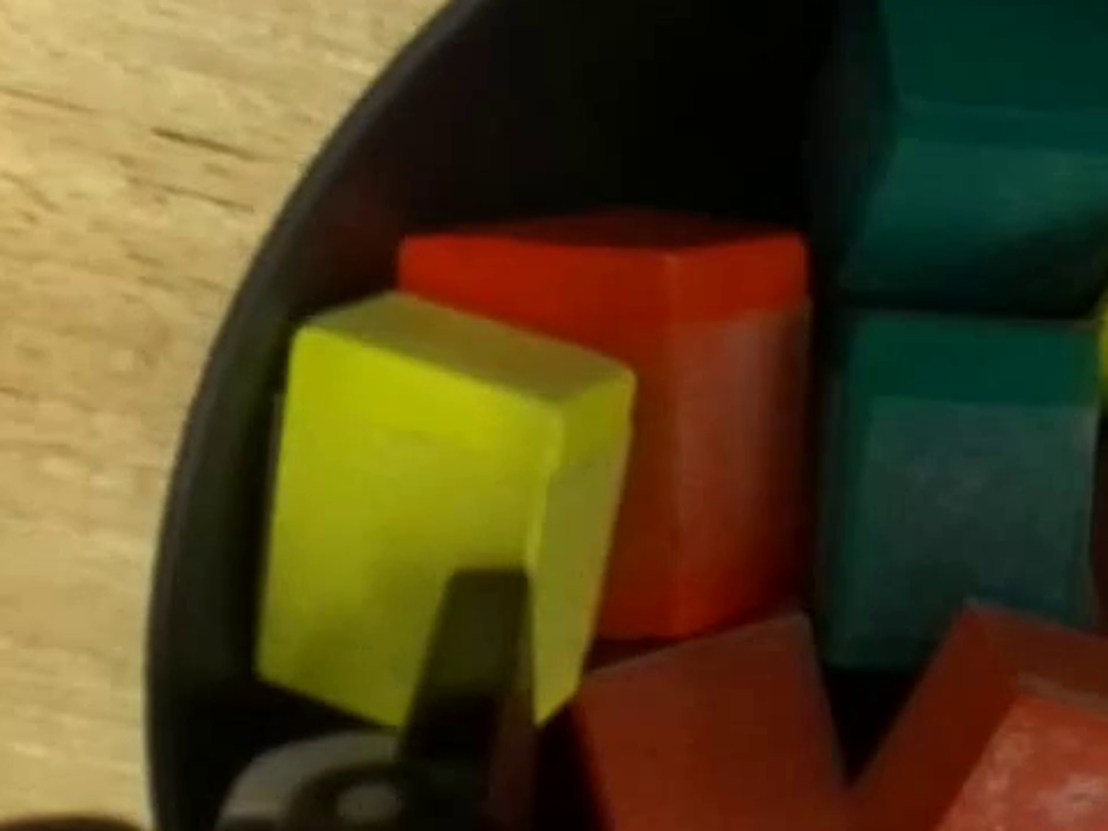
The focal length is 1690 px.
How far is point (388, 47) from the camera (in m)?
0.203
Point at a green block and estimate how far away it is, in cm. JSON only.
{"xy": [1005, 113], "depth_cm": 16.9}
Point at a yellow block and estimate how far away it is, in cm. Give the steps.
Location: (452, 443)
Opposite edges: (274, 487), (607, 548)
Size in the image = √((607 - 274)² + (548 - 487)²) = 339 px
Actual size ≈ 3.2 cm
Distance = focal length × actual size / size in the image = 1690 × 3.2 / 339 = 16.0 cm
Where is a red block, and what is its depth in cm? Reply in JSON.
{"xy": [1067, 769], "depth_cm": 16.7}
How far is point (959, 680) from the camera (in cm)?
17.2
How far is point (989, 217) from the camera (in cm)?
17.8
